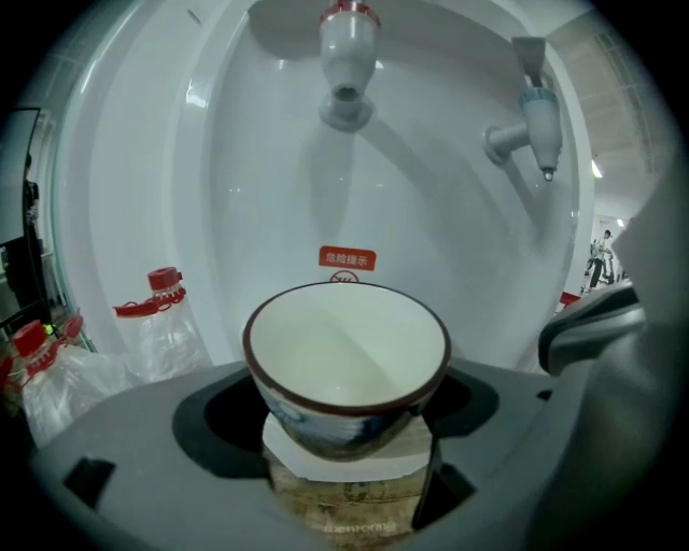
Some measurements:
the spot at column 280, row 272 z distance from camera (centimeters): 9.4
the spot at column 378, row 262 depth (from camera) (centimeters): 9.2
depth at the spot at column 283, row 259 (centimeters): 9.2
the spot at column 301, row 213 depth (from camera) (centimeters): 8.5
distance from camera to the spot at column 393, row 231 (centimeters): 8.6
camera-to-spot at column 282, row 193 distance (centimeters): 8.1
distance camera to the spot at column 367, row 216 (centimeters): 8.4
